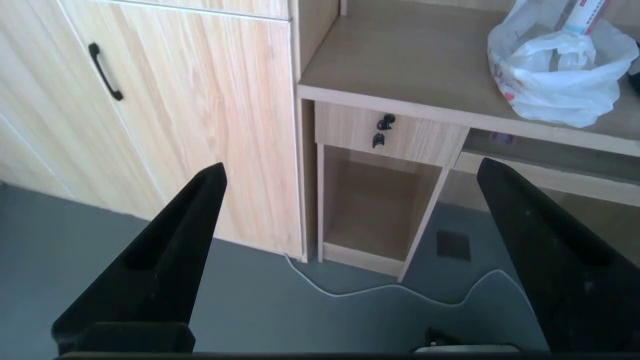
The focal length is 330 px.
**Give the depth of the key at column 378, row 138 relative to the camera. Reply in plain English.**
In camera coordinates, the key at column 378, row 138 has a depth of 57.9cm.

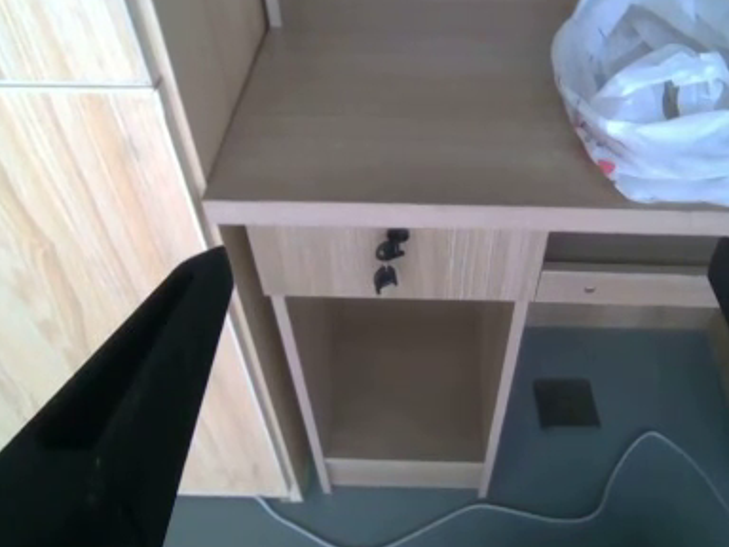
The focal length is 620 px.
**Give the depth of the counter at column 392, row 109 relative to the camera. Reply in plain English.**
In camera coordinates, the counter at column 392, row 109 has a depth of 60.7cm.

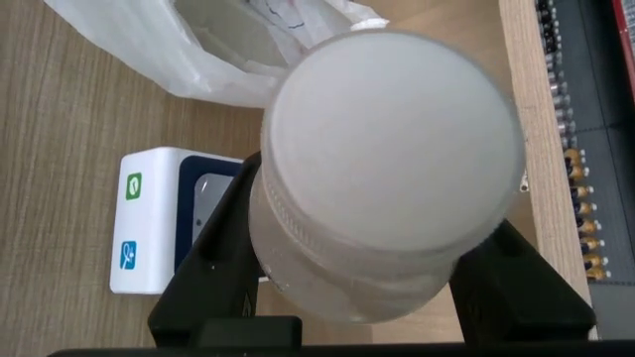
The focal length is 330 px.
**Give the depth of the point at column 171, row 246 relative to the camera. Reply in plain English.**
In camera coordinates, the point at column 171, row 246 has a depth of 20.5cm.

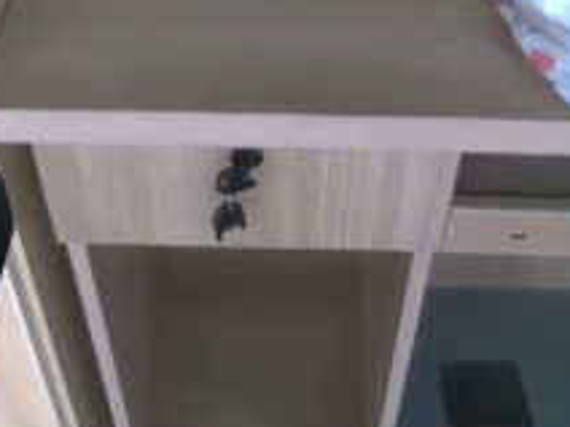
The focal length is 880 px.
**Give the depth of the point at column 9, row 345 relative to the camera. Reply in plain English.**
In camera coordinates, the point at column 9, row 345 has a depth of 67.6cm.

